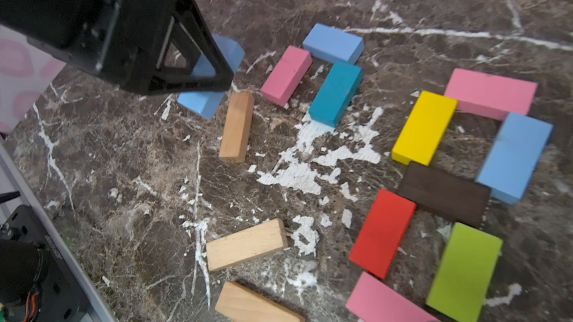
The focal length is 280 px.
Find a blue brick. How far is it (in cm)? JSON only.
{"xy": [510, 165], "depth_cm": 20.5}
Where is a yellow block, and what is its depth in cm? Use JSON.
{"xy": [429, 118], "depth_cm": 23.5}
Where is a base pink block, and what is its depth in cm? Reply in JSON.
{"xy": [280, 85], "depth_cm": 29.9}
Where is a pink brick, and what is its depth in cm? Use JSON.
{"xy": [490, 95], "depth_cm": 22.6}
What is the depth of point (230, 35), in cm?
37.3
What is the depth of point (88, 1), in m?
0.130
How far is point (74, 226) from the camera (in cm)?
34.8
